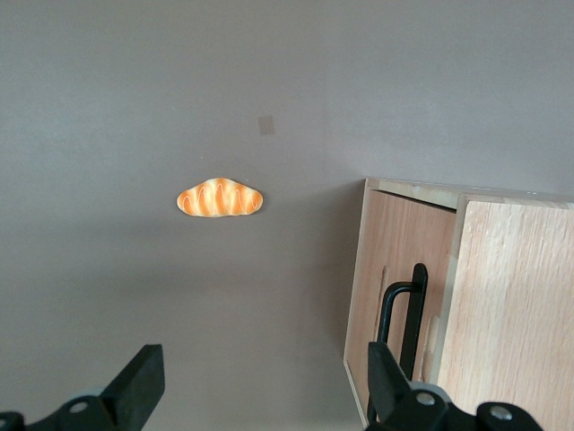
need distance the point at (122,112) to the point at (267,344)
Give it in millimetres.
About 465 millimetres

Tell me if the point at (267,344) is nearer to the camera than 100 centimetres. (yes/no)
Yes

